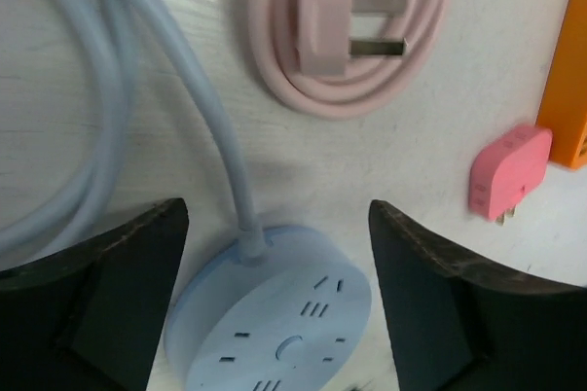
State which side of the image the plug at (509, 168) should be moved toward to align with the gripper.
Left.
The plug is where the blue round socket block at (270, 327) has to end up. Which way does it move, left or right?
Right.
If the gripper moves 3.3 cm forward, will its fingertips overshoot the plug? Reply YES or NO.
NO.
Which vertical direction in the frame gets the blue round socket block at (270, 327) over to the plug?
Up.
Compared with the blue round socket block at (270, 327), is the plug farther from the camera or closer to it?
Farther.
